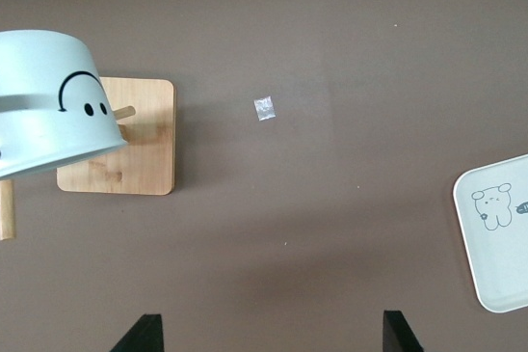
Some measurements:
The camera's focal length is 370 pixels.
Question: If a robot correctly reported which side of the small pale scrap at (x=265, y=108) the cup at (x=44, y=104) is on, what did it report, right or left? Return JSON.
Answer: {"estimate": "left"}

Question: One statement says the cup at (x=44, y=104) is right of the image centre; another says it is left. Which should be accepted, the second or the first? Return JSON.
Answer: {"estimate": "the second"}

